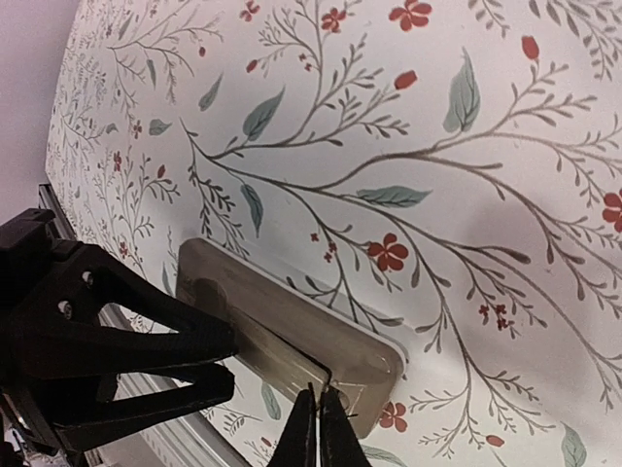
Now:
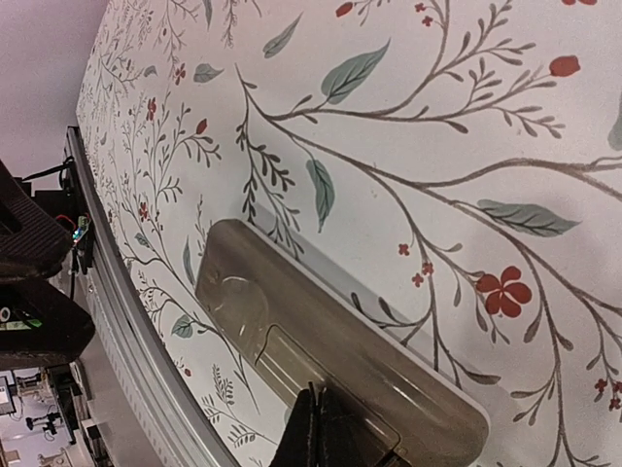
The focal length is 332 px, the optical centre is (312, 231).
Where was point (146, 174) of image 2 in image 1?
[121, 217]
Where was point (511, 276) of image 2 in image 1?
[390, 240]
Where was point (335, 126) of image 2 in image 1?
[256, 157]
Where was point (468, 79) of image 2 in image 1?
[339, 106]
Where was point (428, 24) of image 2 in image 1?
[308, 69]
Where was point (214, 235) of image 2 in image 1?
[184, 253]
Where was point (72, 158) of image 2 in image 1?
[48, 209]
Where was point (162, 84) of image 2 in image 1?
[124, 139]
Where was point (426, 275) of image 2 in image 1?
[332, 252]
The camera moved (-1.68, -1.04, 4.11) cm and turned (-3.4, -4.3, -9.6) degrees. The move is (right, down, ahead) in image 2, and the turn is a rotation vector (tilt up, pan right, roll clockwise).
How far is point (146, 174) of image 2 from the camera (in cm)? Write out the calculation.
In image 1: (121, 217)
Lens distortion: too large to triangulate
Depth by eye ≈ 22.1 cm
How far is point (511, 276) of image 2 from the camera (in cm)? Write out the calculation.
In image 1: (390, 240)
Lens distortion: too large to triangulate
Depth by eye ≈ 8.0 cm
